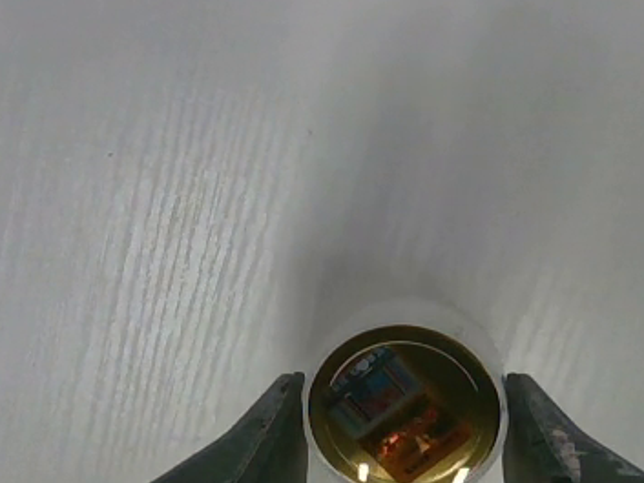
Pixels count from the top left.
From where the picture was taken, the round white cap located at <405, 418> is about 5.2in away.
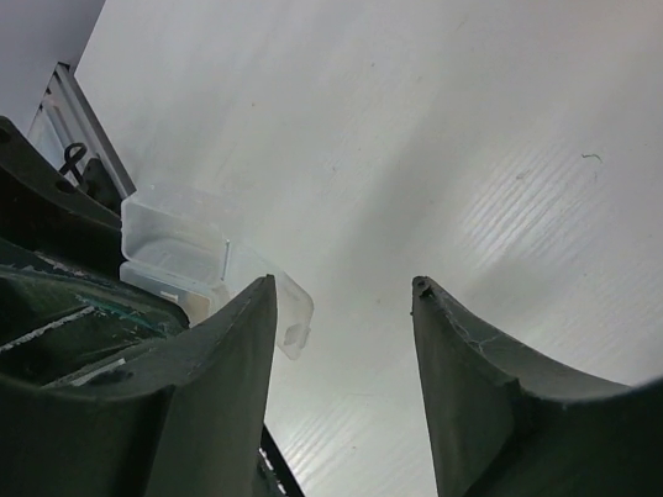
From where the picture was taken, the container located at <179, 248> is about 6.7in away.
